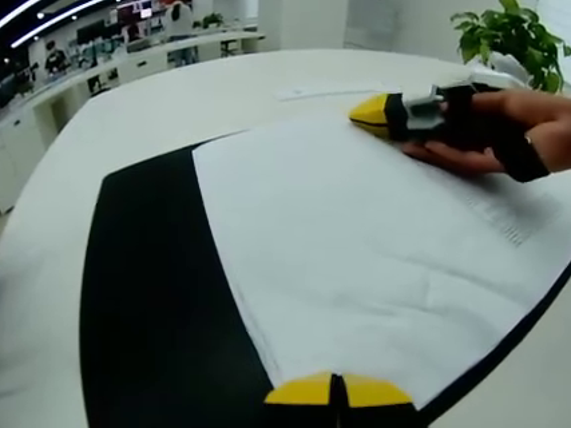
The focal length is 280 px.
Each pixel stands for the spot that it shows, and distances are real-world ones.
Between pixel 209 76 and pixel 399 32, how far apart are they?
2844 millimetres

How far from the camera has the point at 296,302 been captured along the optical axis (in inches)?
5.69

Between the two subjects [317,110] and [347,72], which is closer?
[317,110]

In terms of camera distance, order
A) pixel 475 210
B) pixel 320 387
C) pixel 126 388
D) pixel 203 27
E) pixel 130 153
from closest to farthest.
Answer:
pixel 320 387 < pixel 126 388 < pixel 475 210 < pixel 130 153 < pixel 203 27

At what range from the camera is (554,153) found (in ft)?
0.440

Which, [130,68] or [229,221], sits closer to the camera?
[229,221]

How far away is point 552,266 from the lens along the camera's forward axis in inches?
5.44

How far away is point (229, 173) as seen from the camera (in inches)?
9.80

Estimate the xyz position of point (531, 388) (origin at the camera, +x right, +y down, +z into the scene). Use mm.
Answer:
(131, 93, 86)

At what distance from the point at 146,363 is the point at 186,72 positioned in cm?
78.6

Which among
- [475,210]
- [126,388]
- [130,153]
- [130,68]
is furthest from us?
[130,68]

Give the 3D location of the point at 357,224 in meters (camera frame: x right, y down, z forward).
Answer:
(0.049, 0.006, 0.186)

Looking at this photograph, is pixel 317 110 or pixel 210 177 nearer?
pixel 210 177

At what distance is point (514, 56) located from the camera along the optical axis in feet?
1.665

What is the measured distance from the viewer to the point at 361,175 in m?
0.232

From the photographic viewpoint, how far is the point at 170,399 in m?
0.108

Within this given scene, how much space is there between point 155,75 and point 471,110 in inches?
34.93

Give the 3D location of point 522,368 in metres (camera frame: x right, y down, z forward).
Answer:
(0.129, 0.084, 0.097)

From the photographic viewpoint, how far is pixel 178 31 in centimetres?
341.2

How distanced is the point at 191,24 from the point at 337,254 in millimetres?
4694

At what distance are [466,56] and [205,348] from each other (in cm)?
104.9

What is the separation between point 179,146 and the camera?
31.0 centimetres

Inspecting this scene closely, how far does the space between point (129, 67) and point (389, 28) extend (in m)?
2.620
